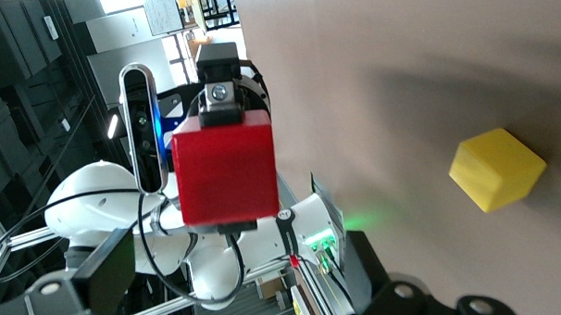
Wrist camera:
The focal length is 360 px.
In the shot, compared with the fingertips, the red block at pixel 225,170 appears higher.
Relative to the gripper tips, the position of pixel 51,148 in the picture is higher.
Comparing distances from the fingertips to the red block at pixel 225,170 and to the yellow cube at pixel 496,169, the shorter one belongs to the red block.
